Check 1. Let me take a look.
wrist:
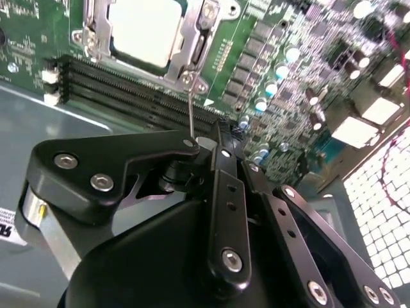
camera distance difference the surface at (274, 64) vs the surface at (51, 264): 1.4 inches
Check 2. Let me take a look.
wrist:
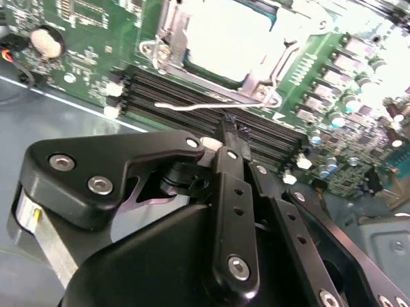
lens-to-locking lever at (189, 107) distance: 8.0 inches
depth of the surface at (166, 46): 6.7 inches
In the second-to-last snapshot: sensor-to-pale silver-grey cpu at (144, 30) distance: 6.3 inches
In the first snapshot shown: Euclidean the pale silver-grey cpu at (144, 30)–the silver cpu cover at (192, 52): 1.3 inches
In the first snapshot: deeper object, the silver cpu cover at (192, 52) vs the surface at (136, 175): the silver cpu cover at (192, 52)
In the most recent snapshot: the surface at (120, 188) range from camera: 2.9 inches
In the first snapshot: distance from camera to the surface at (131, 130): 8.8 inches
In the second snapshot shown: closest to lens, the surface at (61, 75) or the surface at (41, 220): the surface at (41, 220)
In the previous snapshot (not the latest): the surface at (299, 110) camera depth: 7.5 inches
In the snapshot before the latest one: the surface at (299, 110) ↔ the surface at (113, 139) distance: 5.8 inches
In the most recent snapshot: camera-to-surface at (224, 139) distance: 5.5 inches
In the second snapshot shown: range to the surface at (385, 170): 8.3 inches
